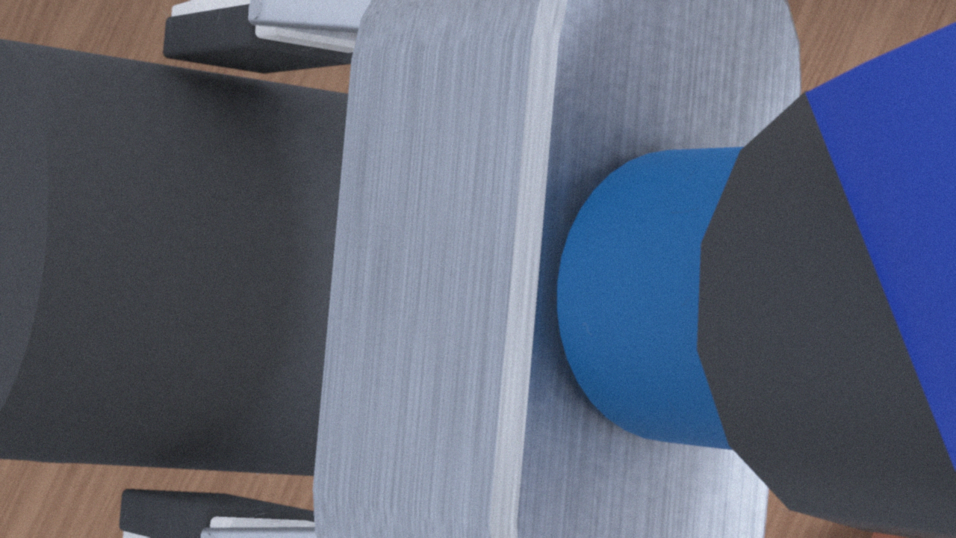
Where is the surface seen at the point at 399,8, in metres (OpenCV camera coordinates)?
(-0.013, -0.045, 0.411)

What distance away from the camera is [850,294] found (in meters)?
0.303

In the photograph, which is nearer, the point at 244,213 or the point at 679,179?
the point at 679,179

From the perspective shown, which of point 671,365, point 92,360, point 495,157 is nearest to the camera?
point 671,365

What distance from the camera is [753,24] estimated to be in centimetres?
39.5

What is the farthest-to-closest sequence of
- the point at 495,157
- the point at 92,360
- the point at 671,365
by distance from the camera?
the point at 92,360 > the point at 495,157 > the point at 671,365

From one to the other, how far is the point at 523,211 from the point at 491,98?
0.021 m

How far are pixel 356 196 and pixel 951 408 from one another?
15.6 cm

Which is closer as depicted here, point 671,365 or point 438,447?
point 671,365

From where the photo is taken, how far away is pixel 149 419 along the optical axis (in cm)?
50.0

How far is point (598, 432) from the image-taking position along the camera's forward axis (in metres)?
0.379

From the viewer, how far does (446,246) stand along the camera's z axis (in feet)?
1.276

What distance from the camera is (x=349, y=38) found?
47.9 centimetres

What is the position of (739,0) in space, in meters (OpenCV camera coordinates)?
(0.043, -0.044, 0.393)

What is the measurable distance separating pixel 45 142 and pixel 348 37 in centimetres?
6.3

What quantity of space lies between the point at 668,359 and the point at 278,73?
515mm

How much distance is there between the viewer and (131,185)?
1.586ft

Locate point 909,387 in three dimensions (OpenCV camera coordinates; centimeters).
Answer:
(5.3, 1.5, 29.5)

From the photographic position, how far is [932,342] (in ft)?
0.916

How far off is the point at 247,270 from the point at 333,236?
22 millimetres

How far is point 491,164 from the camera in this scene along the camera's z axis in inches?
14.97

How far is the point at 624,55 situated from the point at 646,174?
2.4cm
